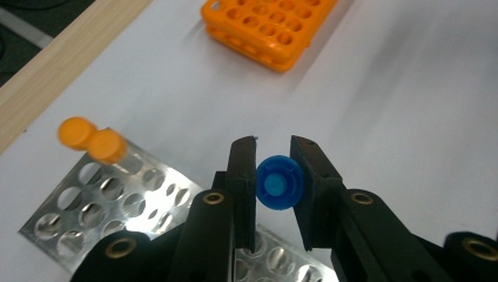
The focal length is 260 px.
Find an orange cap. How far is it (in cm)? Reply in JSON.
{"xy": [76, 128], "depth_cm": 16.2}
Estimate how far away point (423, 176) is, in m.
0.278
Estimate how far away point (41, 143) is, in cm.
29.0
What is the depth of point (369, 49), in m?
0.334
